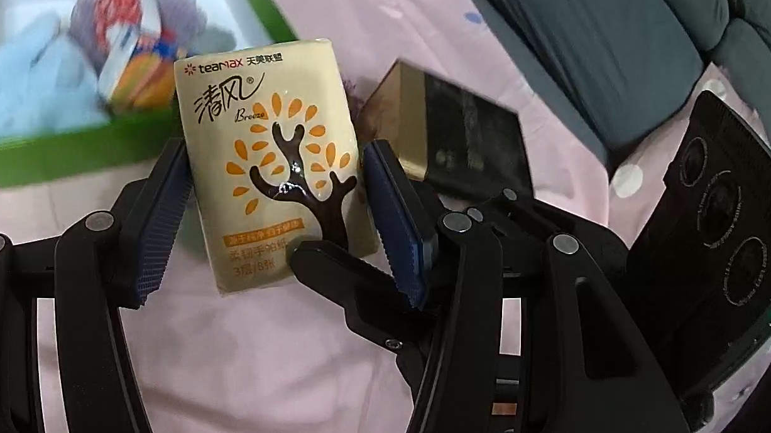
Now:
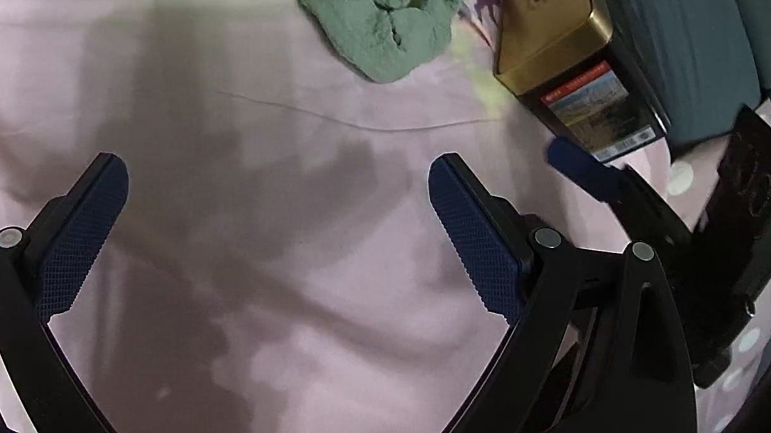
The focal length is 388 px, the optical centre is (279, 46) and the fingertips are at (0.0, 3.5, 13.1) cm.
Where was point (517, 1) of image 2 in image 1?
[371, 124]
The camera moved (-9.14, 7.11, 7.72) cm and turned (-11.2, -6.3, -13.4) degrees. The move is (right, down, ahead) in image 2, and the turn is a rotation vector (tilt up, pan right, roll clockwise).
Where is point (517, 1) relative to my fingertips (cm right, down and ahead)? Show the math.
Same point in image 1: (371, 124)
Lens distortion: too large to triangulate
Depth by eye ≈ 26.9 cm
Right of the camera ≈ 19.2 cm
Down from the camera ≈ -3.7 cm
Offset = (right, down, depth) - fingertips = (19.2, -3.7, 26.9) - (0.0, 3.5, 13.1) = (19.2, -7.2, 13.8) cm
Would closing now pinch that exact spot? no
